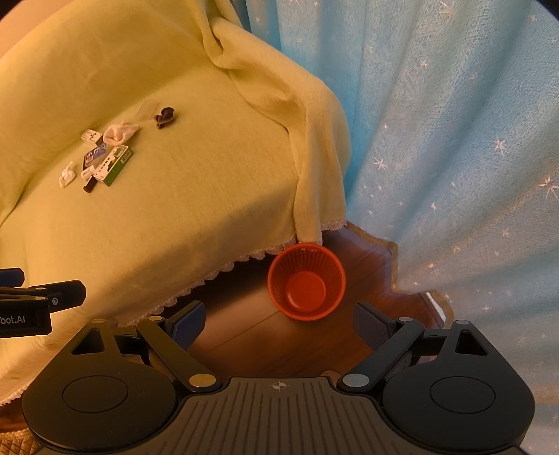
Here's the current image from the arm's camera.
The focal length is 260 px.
Pick the nearer of pixel <380, 117> and pixel <406, 123>.
[A] pixel <406, 123>
[B] pixel <380, 117>

[A] pixel <406, 123>

Next: depth of pixel <109, 216> minus depth of pixel <445, 123>.
[A] 29.7cm
[B] 48.2cm
[C] 78.0cm
[D] 126.3cm

[A] 29.7cm

Find the distance between pixel <377, 258> and the camera.
[A] 11.0cm
[B] 21.3cm
[C] 41.3cm
[D] 80.1cm

[D] 80.1cm

Which lies at the greater depth: pixel <88, 179> or pixel <238, 334>?
[A] pixel <88, 179>
[B] pixel <238, 334>

[B] pixel <238, 334>

How long would a straight line from pixel <406, 123> to pixel <109, 216> be?
[A] 33.8cm
[B] 227.7cm
[C] 63.9cm
[D] 120.6cm

[C] 63.9cm

